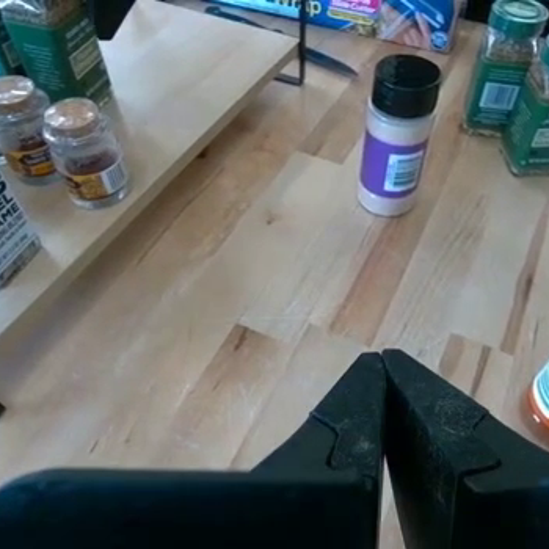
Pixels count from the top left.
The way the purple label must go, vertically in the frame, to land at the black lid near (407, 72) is up.
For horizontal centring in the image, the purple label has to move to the left.
